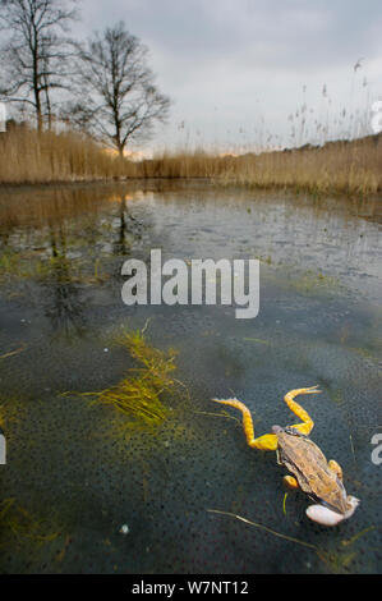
Question: I'd like the distance from the camera to the dead brown frog. (Unit: cm)
Answer: About 25.8 cm.

Question: Is the point at (205, 421) or the point at (26, 476) the nearer one?
Answer: The point at (26, 476).

Question: Checking: how far is the point at (373, 501) from my camera right now in cm?
Answer: About 24.7 cm.

